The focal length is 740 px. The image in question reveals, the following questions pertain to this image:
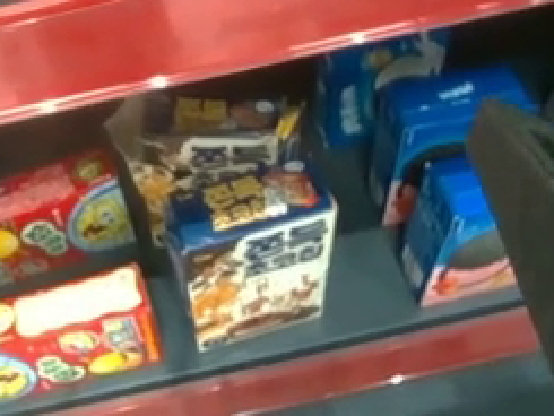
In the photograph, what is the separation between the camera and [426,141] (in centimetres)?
60.2

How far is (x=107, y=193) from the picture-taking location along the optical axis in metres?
0.61

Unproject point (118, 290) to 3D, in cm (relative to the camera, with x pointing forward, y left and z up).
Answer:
(55.3, 12.1, -6.3)

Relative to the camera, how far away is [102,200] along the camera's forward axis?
610 mm

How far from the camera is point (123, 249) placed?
2.129ft

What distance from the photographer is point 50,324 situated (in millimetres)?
539

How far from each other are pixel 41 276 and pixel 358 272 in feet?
0.91

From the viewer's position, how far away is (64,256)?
2.106 feet

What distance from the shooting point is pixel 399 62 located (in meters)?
0.65

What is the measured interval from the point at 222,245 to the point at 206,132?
0.302ft

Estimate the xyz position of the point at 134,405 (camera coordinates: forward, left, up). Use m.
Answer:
(0.607, 0.118, -0.163)

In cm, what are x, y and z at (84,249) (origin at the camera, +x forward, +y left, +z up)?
(64.3, 17.2, -3.8)

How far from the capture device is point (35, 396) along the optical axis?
59.5cm

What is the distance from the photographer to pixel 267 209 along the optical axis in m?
0.52
